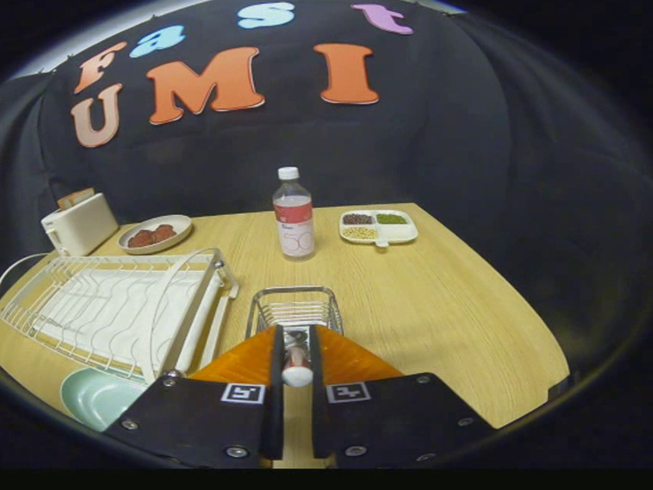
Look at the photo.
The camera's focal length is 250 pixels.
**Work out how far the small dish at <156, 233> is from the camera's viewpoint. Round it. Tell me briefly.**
The small dish at <156, 233> sits 51 cm from the camera.

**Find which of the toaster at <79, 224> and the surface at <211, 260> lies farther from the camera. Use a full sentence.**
Comparing the toaster at <79, 224> with the surface at <211, 260>, the object at greater depth is the toaster at <79, 224>.

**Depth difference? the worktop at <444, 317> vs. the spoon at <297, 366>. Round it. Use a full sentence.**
Compared with the spoon at <297, 366>, the worktop at <444, 317> is farther from the lens by 22 cm.

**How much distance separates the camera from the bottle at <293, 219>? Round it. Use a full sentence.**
The estimated depth of the bottle at <293, 219> from the camera is 38 cm.

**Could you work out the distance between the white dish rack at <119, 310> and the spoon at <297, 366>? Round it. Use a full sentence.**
The actual distance between the white dish rack at <119, 310> and the spoon at <297, 366> is close to 38 cm.

